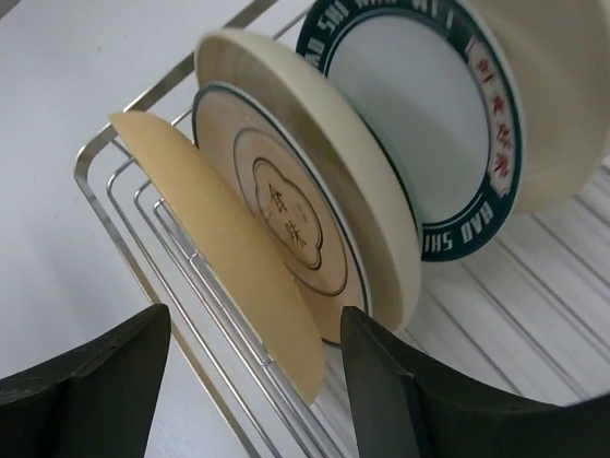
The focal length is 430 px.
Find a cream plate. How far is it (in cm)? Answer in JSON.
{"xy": [247, 60], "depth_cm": 19.0}
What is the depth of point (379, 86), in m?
0.263
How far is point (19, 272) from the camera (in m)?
0.432
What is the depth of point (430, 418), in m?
0.064
